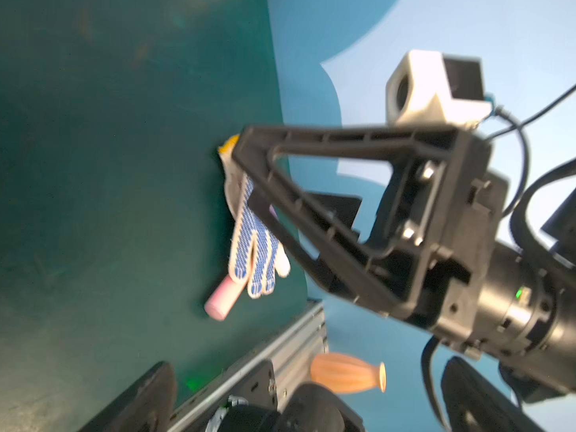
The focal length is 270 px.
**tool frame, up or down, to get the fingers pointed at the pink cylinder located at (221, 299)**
down

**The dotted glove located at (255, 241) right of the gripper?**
nope

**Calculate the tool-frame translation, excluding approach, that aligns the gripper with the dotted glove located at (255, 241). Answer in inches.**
left 2.5 inches; down 3.7 inches

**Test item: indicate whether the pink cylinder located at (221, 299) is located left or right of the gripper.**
left

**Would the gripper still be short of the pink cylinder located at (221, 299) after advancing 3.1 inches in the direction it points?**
yep

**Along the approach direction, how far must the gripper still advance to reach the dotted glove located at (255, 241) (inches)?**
8.4 inches

